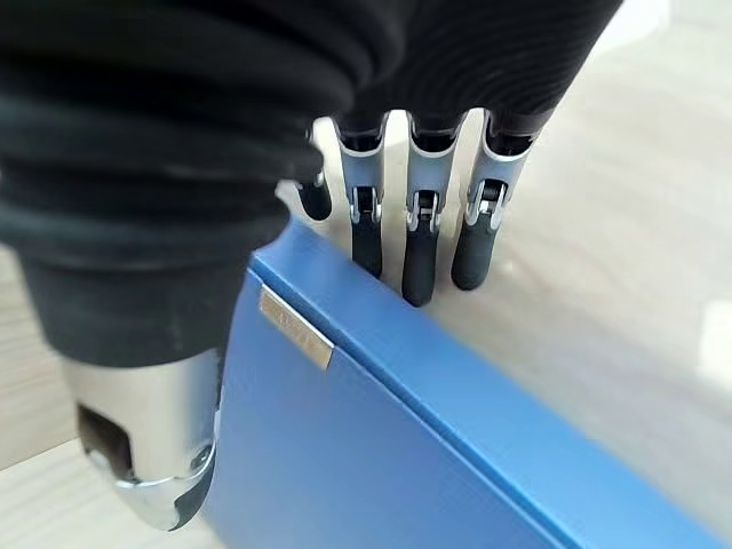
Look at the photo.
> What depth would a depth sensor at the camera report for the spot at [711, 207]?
5.4 inches
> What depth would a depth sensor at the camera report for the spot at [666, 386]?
6.0 inches
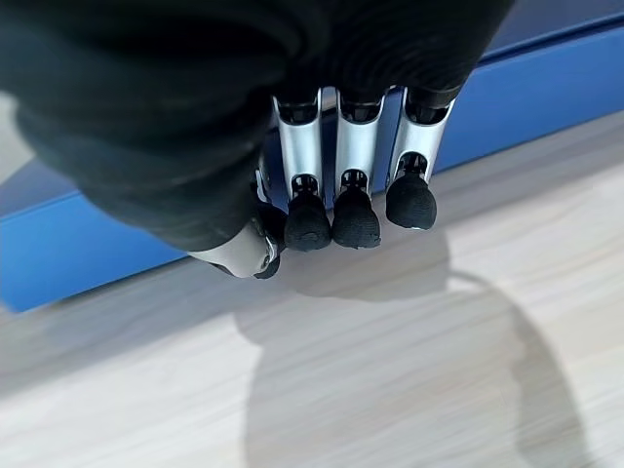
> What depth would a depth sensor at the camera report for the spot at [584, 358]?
4.4 inches
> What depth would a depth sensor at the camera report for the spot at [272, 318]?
6.3 inches
